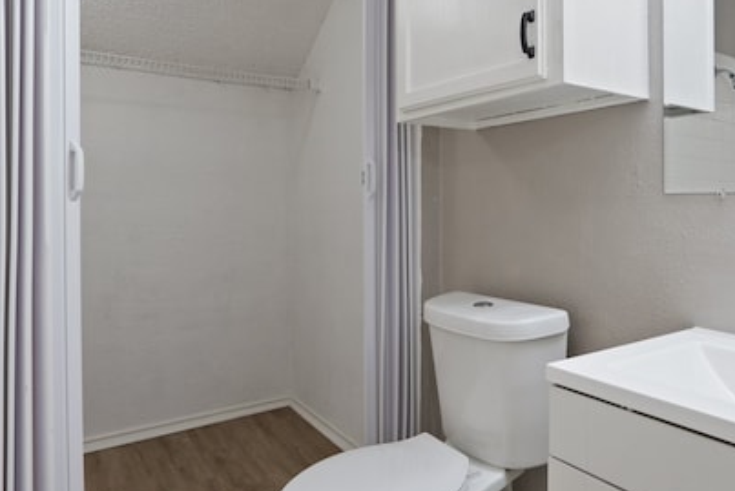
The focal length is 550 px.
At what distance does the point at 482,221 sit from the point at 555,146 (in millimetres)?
367

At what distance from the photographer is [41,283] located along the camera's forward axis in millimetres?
1258

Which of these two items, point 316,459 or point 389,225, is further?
point 316,459

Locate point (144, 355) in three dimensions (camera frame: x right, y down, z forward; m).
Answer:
(-1.02, 0.50, 2.69)

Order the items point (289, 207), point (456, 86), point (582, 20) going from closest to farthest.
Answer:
point (582, 20), point (456, 86), point (289, 207)

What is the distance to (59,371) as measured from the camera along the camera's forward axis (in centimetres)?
130

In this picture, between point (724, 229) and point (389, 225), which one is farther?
point (389, 225)

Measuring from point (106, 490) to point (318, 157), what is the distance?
1.59 metres

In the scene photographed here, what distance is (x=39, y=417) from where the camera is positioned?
127 centimetres

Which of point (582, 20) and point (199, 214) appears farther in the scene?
point (199, 214)

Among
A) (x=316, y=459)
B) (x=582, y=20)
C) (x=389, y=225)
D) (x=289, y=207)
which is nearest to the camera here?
(x=582, y=20)

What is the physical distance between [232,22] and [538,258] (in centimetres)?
179

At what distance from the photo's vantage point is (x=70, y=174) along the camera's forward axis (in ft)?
4.26

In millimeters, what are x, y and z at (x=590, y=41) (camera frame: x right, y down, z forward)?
(459, -421, 1058)

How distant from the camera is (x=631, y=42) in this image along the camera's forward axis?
1130mm

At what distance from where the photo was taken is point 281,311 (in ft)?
9.83

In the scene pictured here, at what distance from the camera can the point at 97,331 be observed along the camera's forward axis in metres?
2.60

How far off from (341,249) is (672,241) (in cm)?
147

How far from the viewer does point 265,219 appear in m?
2.94

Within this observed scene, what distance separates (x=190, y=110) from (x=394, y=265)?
1514 mm

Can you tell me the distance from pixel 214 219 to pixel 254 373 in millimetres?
816

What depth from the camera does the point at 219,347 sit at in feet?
9.34

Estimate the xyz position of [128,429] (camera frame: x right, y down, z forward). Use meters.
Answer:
(-1.07, 0.82, 2.66)
